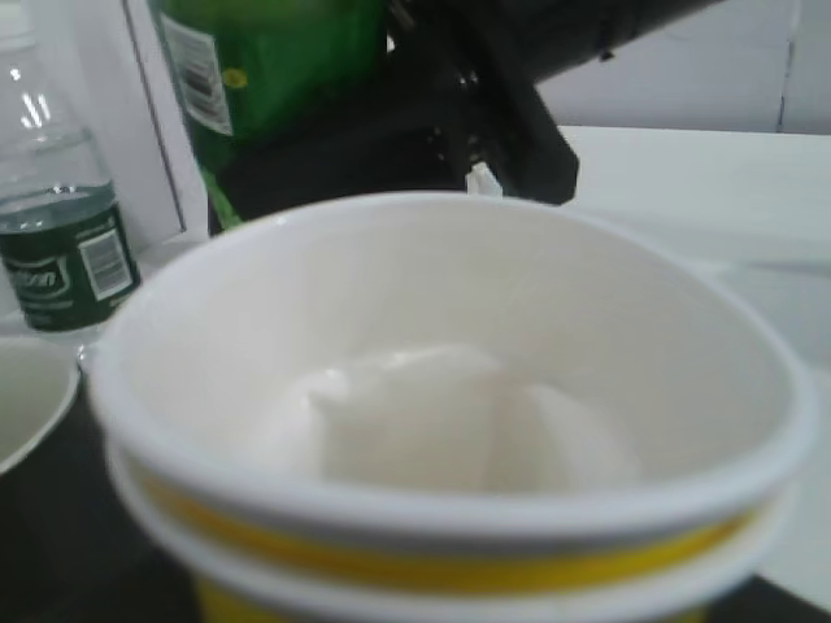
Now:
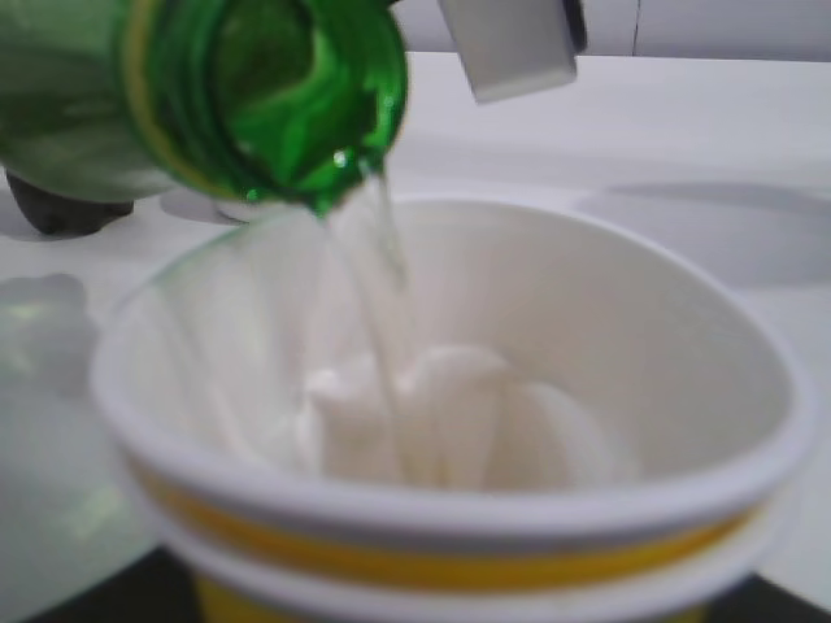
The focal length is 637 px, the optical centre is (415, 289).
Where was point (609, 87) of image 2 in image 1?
[755, 164]
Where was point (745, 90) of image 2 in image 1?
out of view
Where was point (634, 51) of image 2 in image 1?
[779, 127]
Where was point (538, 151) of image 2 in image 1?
[681, 224]
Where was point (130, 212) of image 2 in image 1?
hidden
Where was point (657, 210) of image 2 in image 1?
[812, 289]
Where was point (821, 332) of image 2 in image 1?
out of view
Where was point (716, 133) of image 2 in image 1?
out of view
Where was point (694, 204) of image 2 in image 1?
out of view
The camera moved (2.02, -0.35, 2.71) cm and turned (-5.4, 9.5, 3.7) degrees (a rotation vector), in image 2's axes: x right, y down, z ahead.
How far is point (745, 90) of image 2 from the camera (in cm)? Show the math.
In image 1: out of view, so can't triangulate
Depth by eye: about 48.5 cm
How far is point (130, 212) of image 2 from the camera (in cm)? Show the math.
In image 1: hidden, so can't triangulate
Depth by eye: about 36.8 cm
